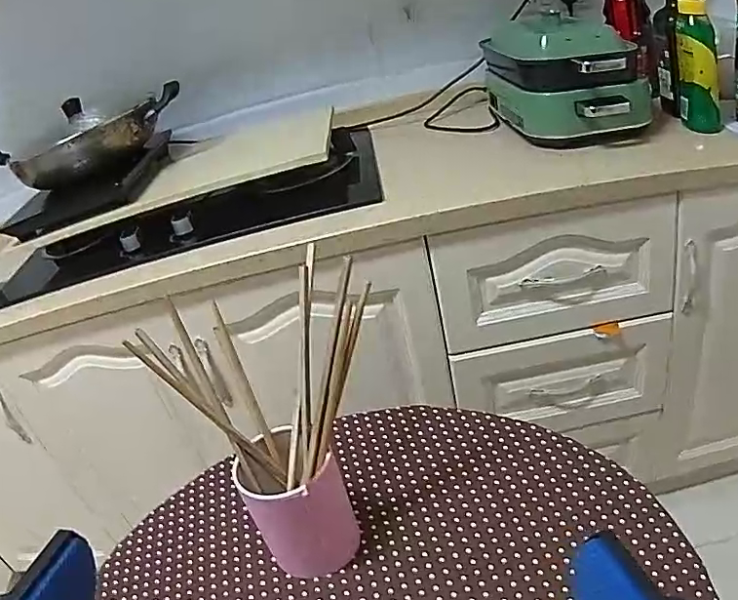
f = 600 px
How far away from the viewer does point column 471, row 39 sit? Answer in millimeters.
Roughly 1237 mm
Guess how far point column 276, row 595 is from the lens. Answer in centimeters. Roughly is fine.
Roughly 46 cm
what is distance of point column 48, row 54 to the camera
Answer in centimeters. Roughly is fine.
Roughly 118 cm
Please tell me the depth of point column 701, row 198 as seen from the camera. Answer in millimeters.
Roughly 831 mm
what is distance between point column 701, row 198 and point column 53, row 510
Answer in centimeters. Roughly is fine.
Roughly 141 cm
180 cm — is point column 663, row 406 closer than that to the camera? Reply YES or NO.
YES
